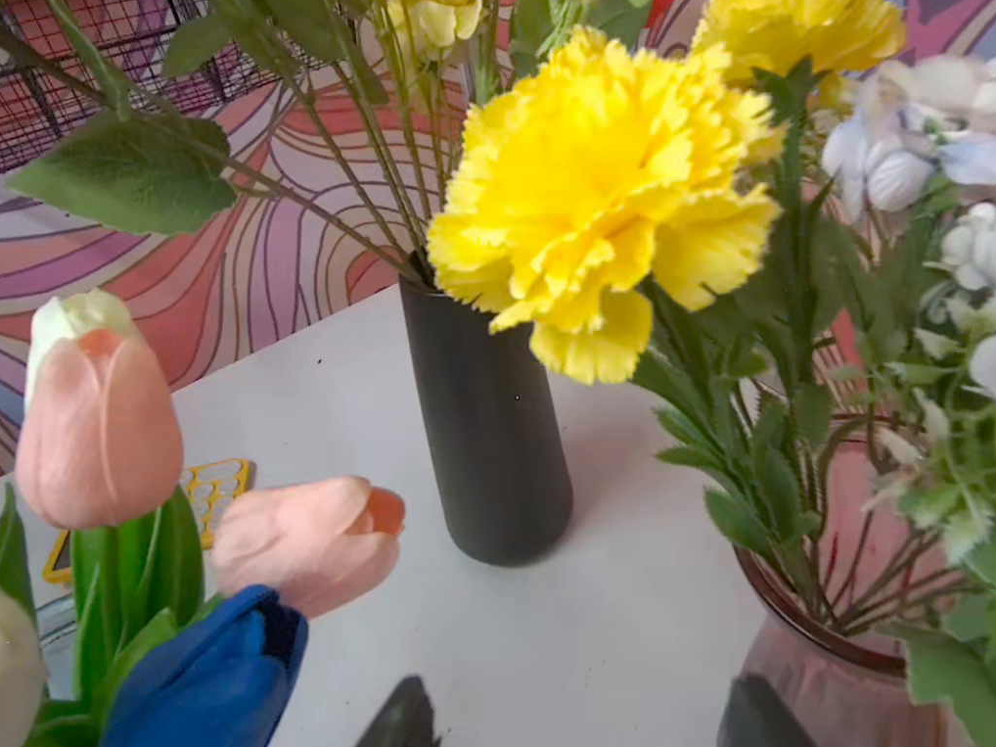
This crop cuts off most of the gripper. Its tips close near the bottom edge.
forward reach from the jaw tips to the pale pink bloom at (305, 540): 6.2cm
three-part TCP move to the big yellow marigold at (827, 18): right 7.7cm, up 7.9cm, forward 16.4cm
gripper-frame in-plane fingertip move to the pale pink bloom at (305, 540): left 6.9cm, down 2.7cm
